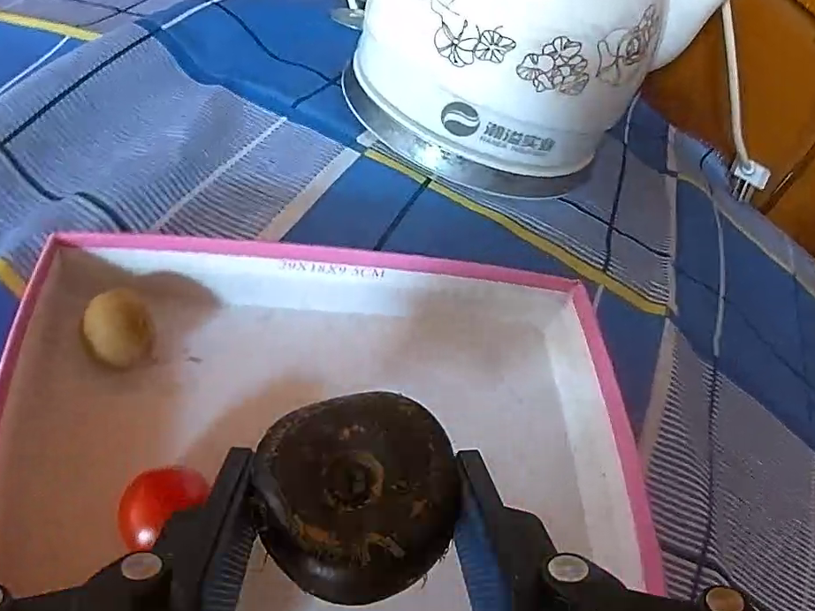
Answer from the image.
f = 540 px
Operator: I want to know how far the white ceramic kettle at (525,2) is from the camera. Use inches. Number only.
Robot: 7.3
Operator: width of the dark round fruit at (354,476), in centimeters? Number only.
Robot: 3.8
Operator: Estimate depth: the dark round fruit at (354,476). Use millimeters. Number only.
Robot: 99
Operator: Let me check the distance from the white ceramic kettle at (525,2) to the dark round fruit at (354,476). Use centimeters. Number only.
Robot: 19.3
